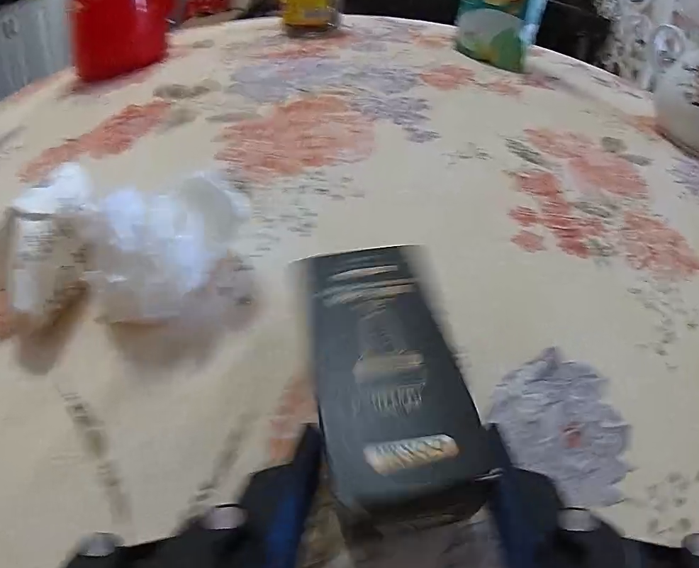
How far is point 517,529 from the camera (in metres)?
0.071

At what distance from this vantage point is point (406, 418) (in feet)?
0.329

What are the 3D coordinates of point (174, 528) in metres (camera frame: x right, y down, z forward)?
(-0.057, 0.073, 0.113)

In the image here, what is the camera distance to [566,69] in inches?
21.14

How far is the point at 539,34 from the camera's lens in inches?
74.55

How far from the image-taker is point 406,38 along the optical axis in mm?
556

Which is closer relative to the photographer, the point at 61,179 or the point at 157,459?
the point at 157,459

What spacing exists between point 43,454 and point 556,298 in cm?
22.9

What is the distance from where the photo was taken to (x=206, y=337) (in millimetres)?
169

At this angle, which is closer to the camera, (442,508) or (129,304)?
(442,508)

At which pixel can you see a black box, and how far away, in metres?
[390, 372], 0.110 metres

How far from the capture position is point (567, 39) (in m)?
1.888

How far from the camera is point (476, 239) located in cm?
21.8

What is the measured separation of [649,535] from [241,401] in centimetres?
15.3

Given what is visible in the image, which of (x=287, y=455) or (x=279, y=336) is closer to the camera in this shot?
(x=287, y=455)

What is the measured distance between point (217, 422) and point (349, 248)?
104 millimetres

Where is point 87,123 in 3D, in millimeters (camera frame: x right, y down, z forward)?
(-254, -158, 347)

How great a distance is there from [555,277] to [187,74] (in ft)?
1.426
